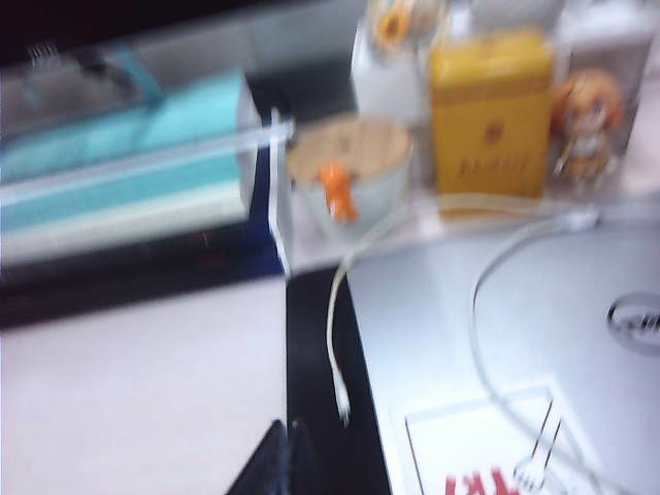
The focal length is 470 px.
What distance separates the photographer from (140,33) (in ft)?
1.287

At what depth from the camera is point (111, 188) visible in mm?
385

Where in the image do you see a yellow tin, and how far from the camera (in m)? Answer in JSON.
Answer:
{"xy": [490, 114], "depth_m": 0.345}

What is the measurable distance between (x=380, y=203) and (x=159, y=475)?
9.35 inches

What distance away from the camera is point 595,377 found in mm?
252

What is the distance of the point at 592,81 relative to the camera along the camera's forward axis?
355 mm

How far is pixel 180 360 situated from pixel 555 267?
273mm

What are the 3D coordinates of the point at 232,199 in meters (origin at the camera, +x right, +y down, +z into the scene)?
(-0.084, -0.038, 0.380)

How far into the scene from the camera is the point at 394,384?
10.72 inches

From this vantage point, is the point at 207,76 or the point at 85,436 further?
the point at 207,76

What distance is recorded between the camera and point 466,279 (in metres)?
0.320

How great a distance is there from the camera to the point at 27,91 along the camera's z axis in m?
0.503

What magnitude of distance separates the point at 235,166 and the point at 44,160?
7.69 inches

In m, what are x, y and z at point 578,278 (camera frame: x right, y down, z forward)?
(0.156, 0.021, 0.304)

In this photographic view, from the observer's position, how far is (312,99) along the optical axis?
594mm

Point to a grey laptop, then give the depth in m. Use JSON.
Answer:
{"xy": [495, 352], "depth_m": 0.275}

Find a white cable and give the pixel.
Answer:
[342,398]

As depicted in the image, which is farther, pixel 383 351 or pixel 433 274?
pixel 433 274

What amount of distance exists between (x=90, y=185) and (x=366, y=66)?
0.812 feet

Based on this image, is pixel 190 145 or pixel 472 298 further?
pixel 190 145
